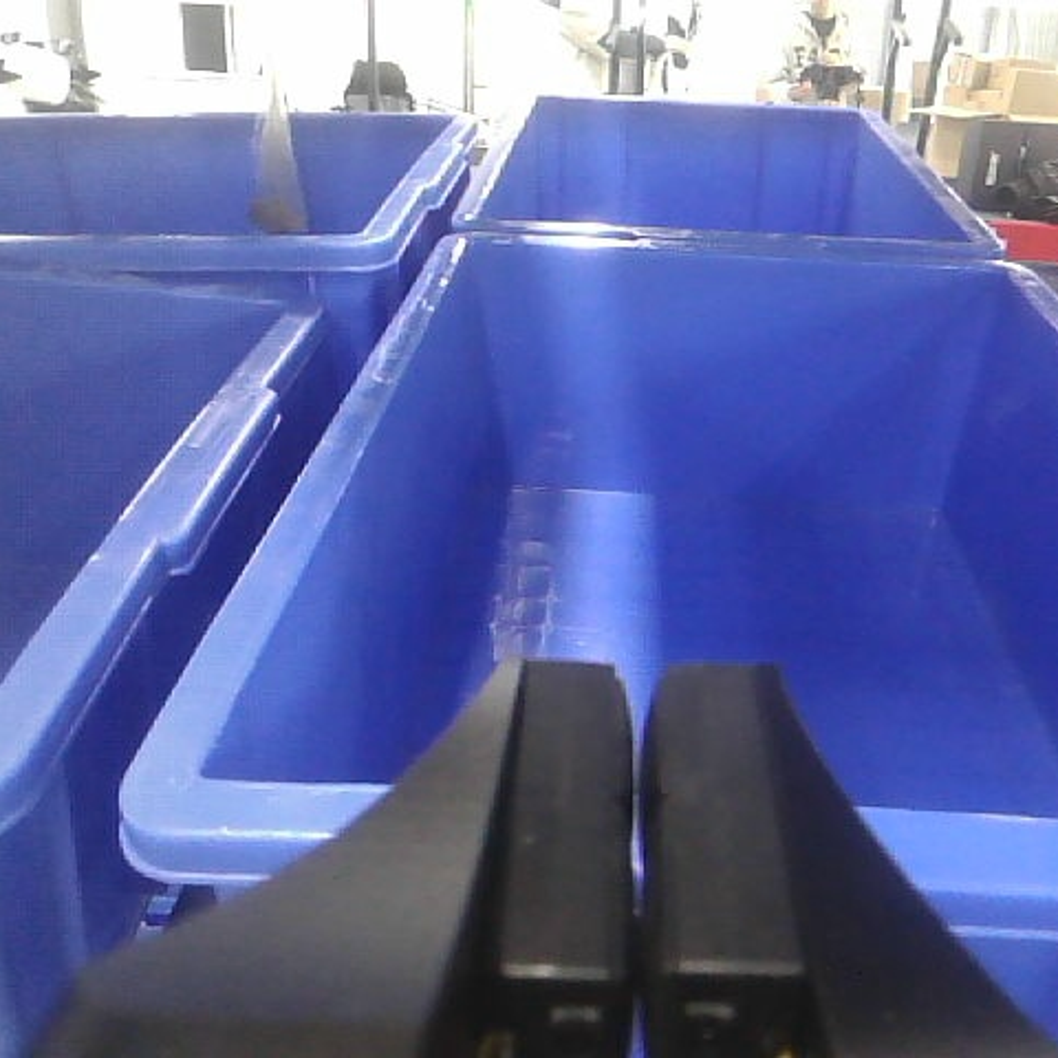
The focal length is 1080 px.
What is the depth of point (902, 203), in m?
0.857
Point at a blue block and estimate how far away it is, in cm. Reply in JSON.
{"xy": [126, 430], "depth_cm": 56.0}
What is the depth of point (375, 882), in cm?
7.3
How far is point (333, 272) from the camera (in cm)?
54.4
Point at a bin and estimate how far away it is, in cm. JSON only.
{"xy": [629, 166], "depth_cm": 105.4}
